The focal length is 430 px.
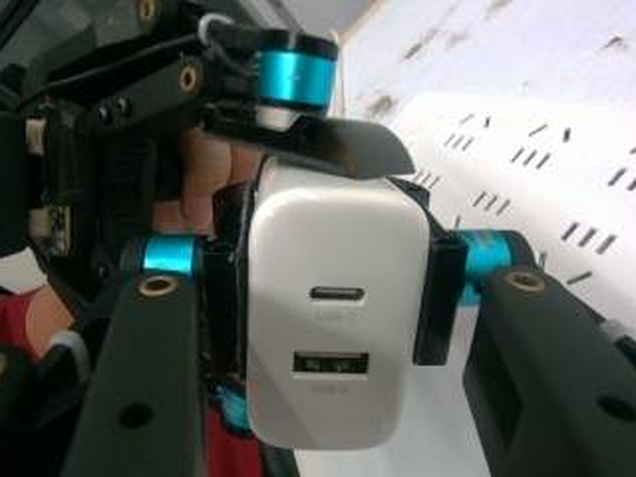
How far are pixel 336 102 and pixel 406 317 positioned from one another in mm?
358

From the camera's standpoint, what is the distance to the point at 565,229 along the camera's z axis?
16.2cm

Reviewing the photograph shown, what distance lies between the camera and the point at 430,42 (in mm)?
370

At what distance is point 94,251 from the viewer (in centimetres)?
13.0

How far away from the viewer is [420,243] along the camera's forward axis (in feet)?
0.277

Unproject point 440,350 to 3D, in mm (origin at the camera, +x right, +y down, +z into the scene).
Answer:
(26, 24, 96)

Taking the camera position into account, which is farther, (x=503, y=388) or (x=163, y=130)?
(x=163, y=130)

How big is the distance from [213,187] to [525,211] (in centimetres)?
12.2

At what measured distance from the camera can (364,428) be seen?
94 mm

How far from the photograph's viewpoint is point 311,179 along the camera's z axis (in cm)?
9.2

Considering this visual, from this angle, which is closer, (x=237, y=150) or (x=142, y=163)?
(x=142, y=163)

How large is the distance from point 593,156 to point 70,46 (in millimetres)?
185

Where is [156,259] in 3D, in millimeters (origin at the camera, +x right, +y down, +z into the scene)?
(-34, 4, 89)

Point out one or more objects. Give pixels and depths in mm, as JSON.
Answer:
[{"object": "white USB wall charger", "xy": [336, 318], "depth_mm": 86}, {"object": "white power strip", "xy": [577, 187], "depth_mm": 168}]

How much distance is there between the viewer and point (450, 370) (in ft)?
0.619

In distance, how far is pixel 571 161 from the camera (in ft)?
0.579

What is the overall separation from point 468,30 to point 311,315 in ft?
1.087

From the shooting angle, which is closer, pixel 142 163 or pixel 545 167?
pixel 142 163
